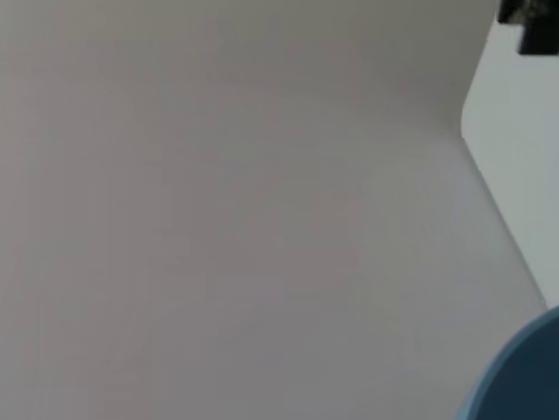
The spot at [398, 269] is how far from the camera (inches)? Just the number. 21
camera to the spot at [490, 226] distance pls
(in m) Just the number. 0.59
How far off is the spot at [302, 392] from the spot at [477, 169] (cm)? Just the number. 33
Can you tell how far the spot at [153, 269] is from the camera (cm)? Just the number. 51
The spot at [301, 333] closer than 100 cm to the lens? yes
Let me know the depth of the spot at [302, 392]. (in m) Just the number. 0.44
